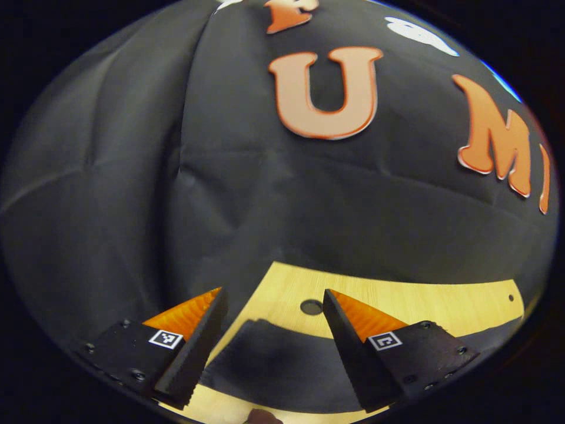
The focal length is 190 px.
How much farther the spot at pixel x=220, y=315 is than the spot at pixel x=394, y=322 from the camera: 4 centimeters.
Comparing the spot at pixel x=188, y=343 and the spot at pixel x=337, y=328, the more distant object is the spot at pixel x=337, y=328.
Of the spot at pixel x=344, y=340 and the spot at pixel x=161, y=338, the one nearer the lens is the spot at pixel x=161, y=338.
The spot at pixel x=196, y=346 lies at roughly 7 centimeters from the camera.
